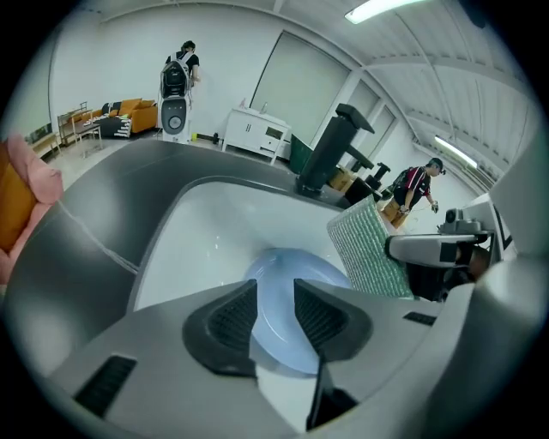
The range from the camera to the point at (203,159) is 0.20 metres.
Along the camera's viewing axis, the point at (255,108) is 2.02 metres out.
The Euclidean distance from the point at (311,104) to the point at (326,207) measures 2.94 metres.
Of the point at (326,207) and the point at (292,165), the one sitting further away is the point at (292,165).
